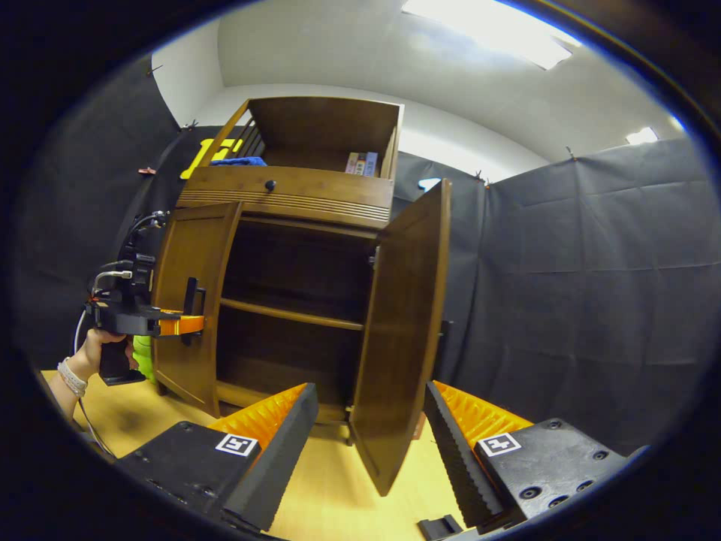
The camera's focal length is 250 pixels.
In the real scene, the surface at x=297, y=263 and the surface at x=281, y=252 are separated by 75 millimeters, point to point.
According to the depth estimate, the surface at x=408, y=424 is 200 millimeters from the camera.
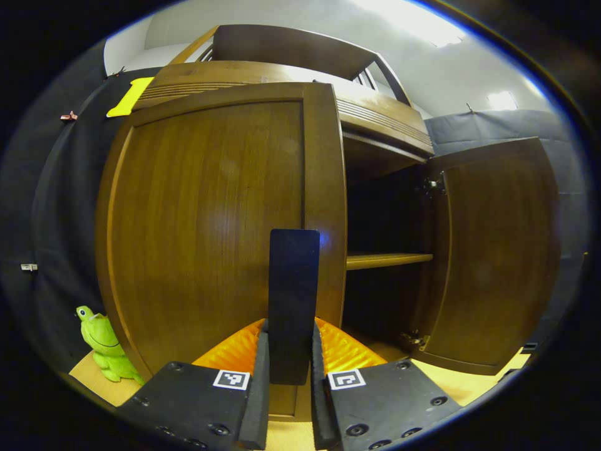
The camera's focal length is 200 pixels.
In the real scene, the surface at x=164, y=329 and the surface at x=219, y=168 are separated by 200 millimeters, point to point.
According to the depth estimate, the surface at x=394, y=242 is 458 millimeters from the camera.
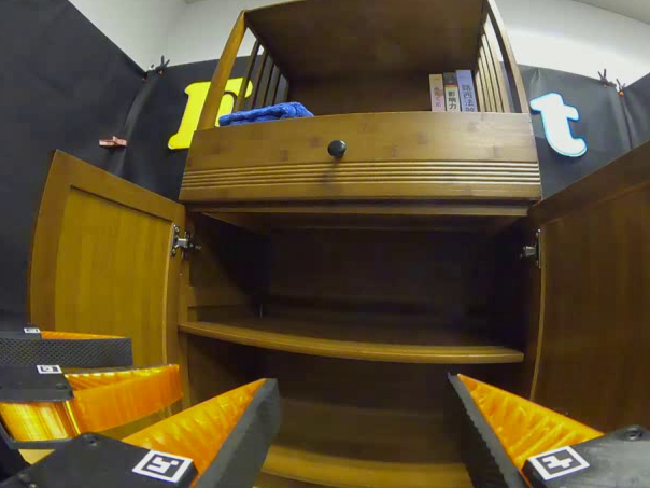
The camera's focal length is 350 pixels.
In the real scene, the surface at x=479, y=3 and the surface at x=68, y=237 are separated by 905 millimeters, point to point.
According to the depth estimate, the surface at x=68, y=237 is 318 millimeters from the camera.
